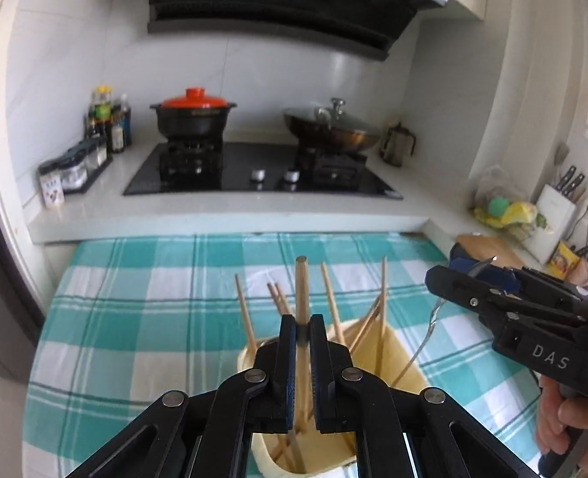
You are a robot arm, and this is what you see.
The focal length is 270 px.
From where the picture was taken, pixel (434, 379) is about 332 mm away.
Along the camera's viewing axis, pixel (241, 191) is 605 mm out.
Between pixel (343, 383) and pixel (81, 342), the distance is 408 mm.
The z-distance from the camera to pixel (343, 383) is 74 mm.
Pixel (81, 342) is at a depth of 281 mm.
